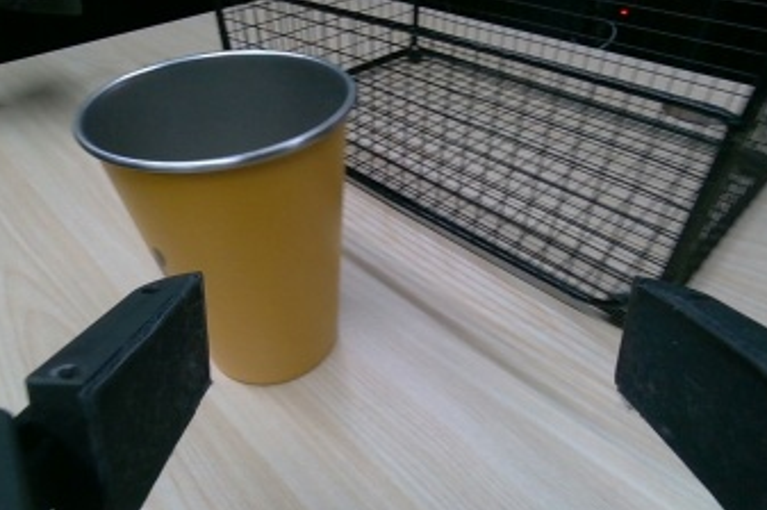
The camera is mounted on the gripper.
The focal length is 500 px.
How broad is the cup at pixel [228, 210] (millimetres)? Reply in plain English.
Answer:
To grasp the cup at pixel [228, 210], the gripper must open about 71 millimetres.
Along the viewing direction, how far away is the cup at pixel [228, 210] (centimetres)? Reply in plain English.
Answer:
In camera coordinates, the cup at pixel [228, 210] has a depth of 13.8 centimetres.
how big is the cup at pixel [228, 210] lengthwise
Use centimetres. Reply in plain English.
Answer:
The maximum extent of the cup at pixel [228, 210] is roughly 11.3 centimetres.
